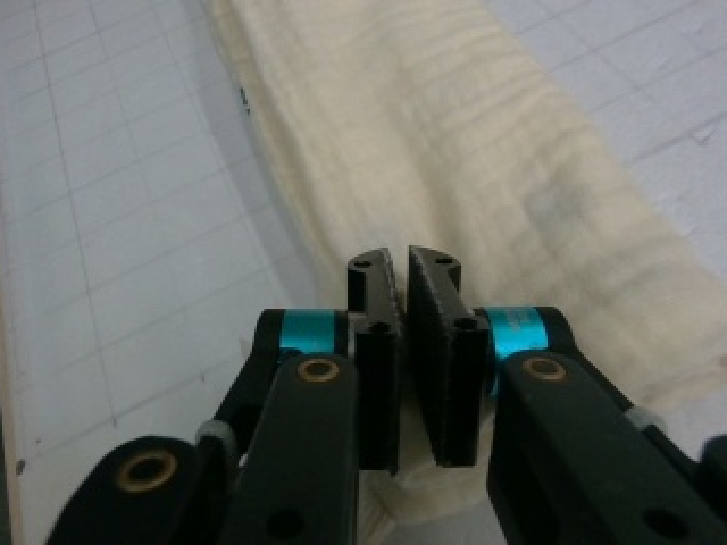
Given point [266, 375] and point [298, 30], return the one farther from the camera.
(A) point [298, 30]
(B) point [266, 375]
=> (A)
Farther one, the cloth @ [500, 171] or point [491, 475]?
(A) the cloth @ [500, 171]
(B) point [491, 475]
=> (A)
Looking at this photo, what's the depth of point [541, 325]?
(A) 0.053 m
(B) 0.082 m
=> (B)
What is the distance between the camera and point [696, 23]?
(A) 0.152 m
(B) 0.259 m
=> (A)
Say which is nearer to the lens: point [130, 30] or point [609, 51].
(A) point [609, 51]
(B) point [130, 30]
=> (A)
